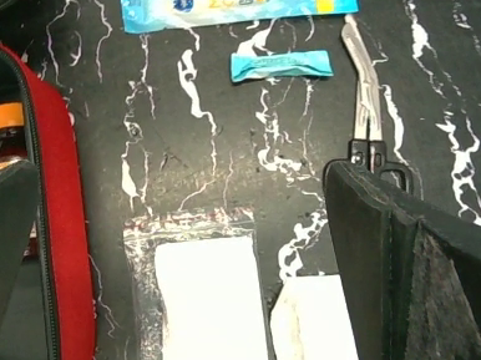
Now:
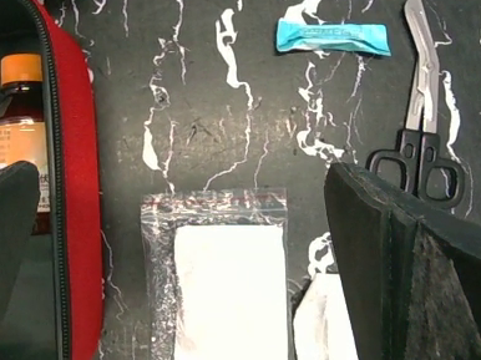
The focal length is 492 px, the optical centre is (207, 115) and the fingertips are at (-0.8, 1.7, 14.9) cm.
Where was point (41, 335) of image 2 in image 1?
[34, 358]
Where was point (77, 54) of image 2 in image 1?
[57, 99]
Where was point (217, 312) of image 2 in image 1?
[199, 320]
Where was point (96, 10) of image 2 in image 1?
[73, 62]
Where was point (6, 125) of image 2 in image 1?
out of view
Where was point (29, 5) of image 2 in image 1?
[9, 60]
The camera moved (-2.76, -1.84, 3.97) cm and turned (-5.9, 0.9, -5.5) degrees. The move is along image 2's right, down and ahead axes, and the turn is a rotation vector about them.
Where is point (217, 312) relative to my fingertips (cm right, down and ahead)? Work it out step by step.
In image 1: (199, 320)
Lens distortion: small
Without the rotation = (199, 320) rotated by (5.9, -0.9, 5.5) degrees = (175, 261)
Disparity in y = 261 − 312 = -51 px
Pixels from centre = 261 − 115 = 146 px
Depth = (focal length × move down − pixels from centre × move ahead) / disparity = (492 × (-1.84) − 146 × 3.97) / (-51) = (-905.28 − 579.62) / (-51) = -1484.9 / (-51) = 29.1 cm
Right of the camera = (x − centre x) × depth / focal length = (217 − 207) × 29.1 / 492 = 0.6 cm
Down from the camera = (y − centre y) × depth / focal length = (312 − 115) × 29.1 / 492 = 11.7 cm
Offset = (right, down, depth) − fingertips = (0.6, 11.7, 29.1) − (-0.8, 1.7, 14.9) = (1.4, 10.0, 14.2) cm
Between the fingers? no
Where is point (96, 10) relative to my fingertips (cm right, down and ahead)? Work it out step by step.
In image 1: (73, 62)
Lens distortion: small
Without the rotation = (73, 62) rotated by (5.9, -0.9, 5.5) degrees = (70, -4)
Disparity in x = 70 − 96 = -26 px
Pixels from centre = 70 − 207 = -137 px
Depth = (focal length × move right − pixels from centre × move ahead) / disparity = (492 × (-2.76) − (-137) × 3.97) / (-26) = (-1357.92 − (-543.89)) / (-26) = -814.03 / (-26) = 31.3 cm
Right of the camera = (x − centre x) × depth / focal length = (96 − 207) × 31.3 / 492 = -7.1 cm
Down from the camera = (y − centre y) × depth / focal length = (10 − 115) × 31.3 / 492 = -6.7 cm
Offset = (right, down, depth) − fingertips = (-7.1, -6.7, 31.3) − (-0.8, 1.7, 14.9) = (-6.3, -8.4, 16.4) cm
Between the fingers? no
